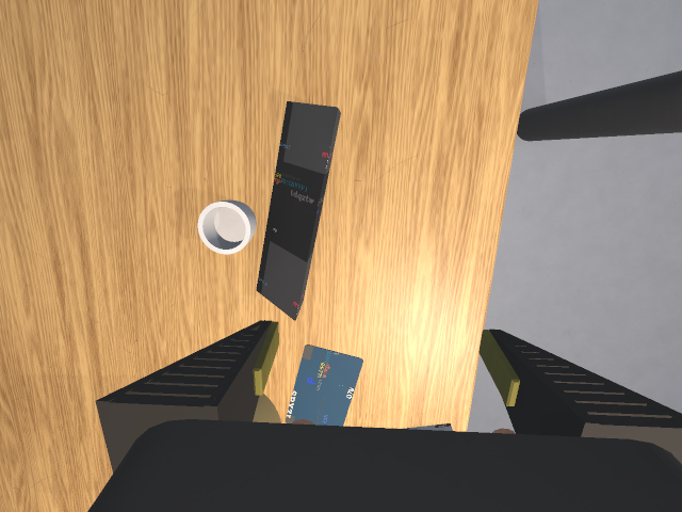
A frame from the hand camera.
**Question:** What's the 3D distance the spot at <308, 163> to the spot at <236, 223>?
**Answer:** 0.081 m.

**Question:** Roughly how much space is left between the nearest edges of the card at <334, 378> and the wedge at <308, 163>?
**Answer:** 0.041 m.

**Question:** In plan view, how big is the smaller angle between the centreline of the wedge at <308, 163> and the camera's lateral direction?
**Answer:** 78 deg.

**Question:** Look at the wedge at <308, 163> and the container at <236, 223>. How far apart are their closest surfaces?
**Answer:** 0.008 m.

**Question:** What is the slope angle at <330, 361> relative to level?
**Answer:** 0 deg.

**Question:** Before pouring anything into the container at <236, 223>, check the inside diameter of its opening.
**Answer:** 0.033 m.

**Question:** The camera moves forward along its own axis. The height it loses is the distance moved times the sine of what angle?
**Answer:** 74 deg.

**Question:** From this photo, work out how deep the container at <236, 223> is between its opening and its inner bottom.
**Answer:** 0.020 m.

